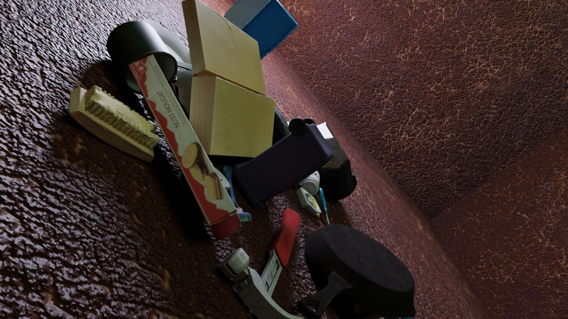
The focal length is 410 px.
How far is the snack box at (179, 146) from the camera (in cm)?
55.4
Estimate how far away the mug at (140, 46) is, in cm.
64.3
